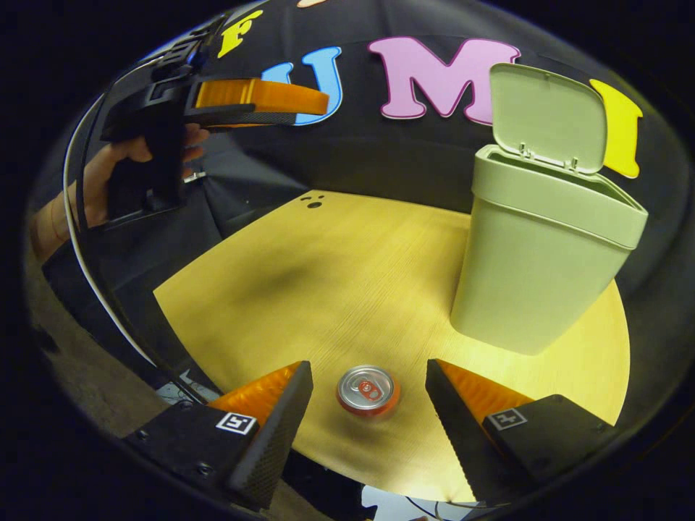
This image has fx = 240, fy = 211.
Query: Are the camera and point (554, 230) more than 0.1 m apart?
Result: yes
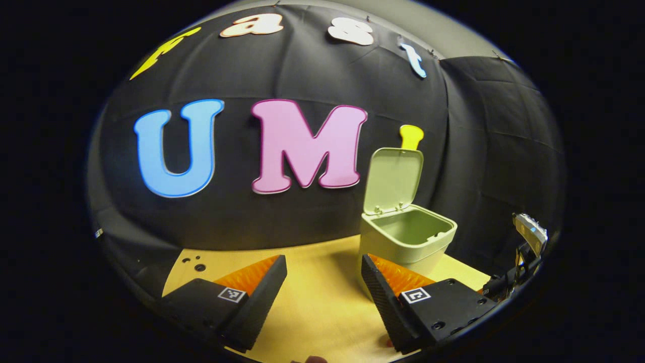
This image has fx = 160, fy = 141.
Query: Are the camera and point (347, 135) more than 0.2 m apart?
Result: yes
